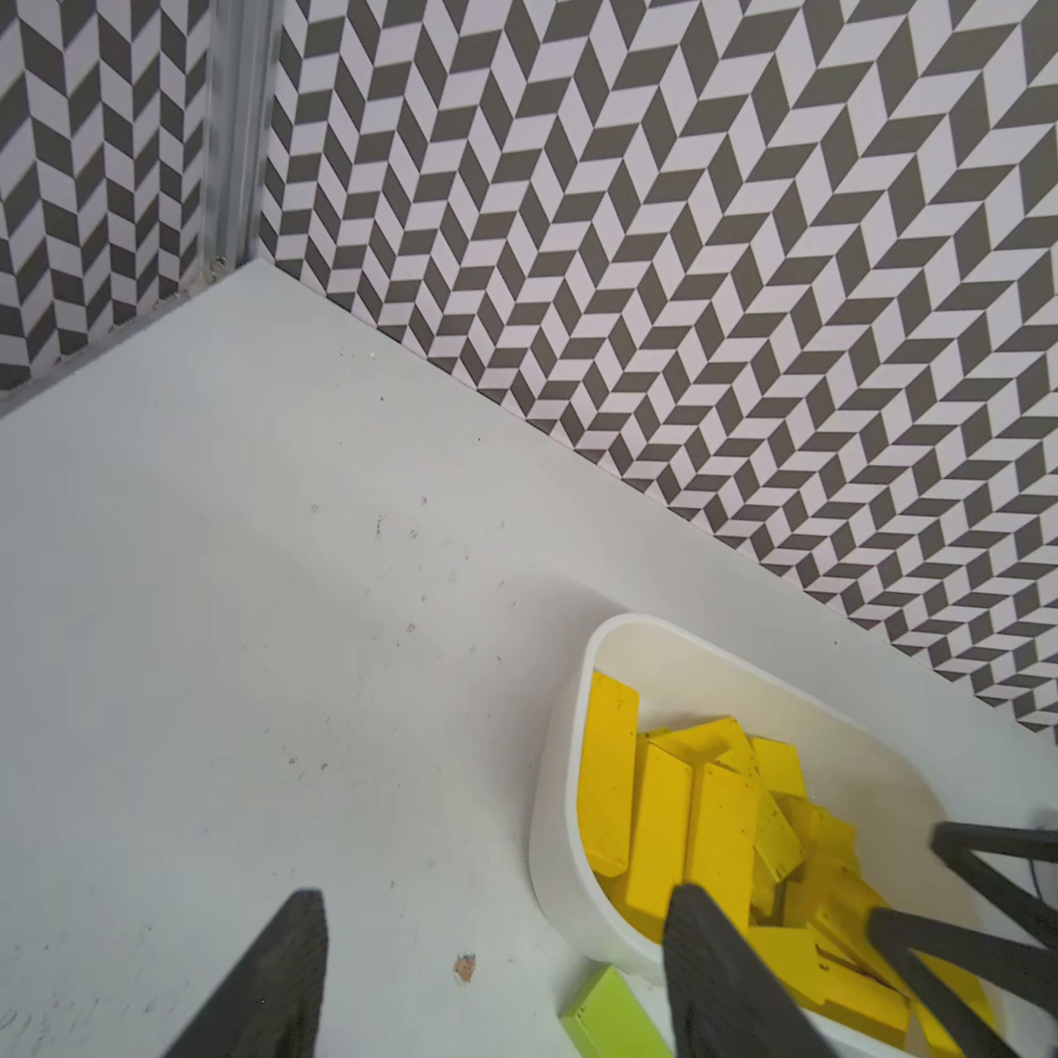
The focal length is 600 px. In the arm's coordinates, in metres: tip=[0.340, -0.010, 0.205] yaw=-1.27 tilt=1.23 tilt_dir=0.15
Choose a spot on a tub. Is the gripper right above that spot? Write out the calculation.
Tub: pixel (556, 802)
Spot straight below the gripper: (260, 1033)
Gap right in the picture ≈ 0.101 m
Gap up in the picture ≈ 0.075 m
Picture right, in the arm's axes = (cos(yaw), sin(yaw)) = (cos(-1.27), sin(-1.27)) = (0.296, -0.955)
Picture up, in the arm's axes = (-sin(yaw), cos(yaw)) = (0.955, 0.296)
Move = gap right × picture right + gap up × picture up = 0.101 × (0.296, -0.955) + 0.075 × (0.955, 0.296) = (0.102, -0.074) m
Goal = tip + move = (0.340, -0.010) + (0.102, -0.074) = (0.442, -0.084) m
Distance to move = √(0.102² + (-0.074)²) = 0.126 m
Lined up (within 0.02 m)? 0.126 ≥ 0.02, so no
